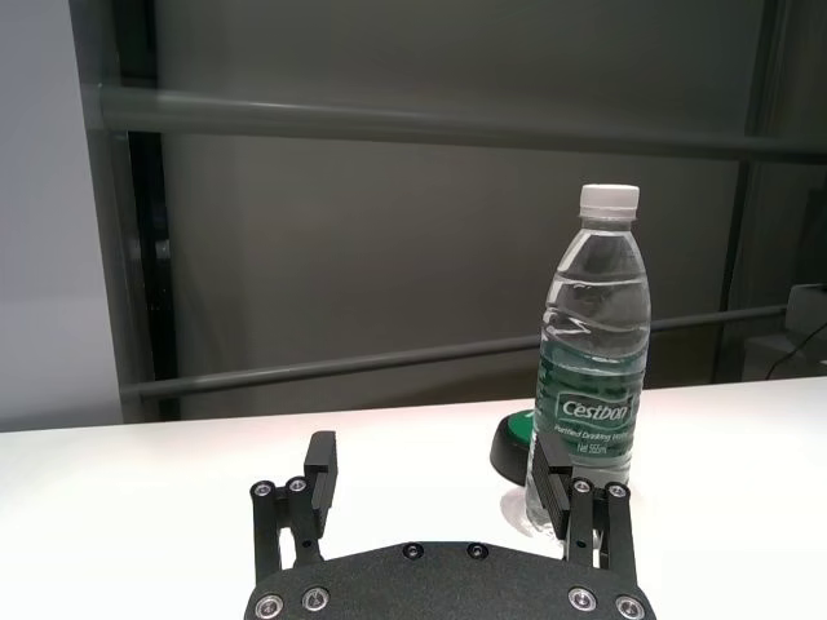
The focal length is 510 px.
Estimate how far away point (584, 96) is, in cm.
103.2
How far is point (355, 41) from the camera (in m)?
0.845
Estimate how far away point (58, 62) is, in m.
0.412
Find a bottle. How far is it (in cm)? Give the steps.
Position in the image: (596, 317)
Edges: (541, 328), (648, 340)
Span in the image = √((648 − 541)² + (340 − 328)²) = 108 px
Real span ≈ 6.1 cm
Depth = focal length × real span ÷ span in the image = 510 × 6.1 ÷ 108 = 28.8 cm
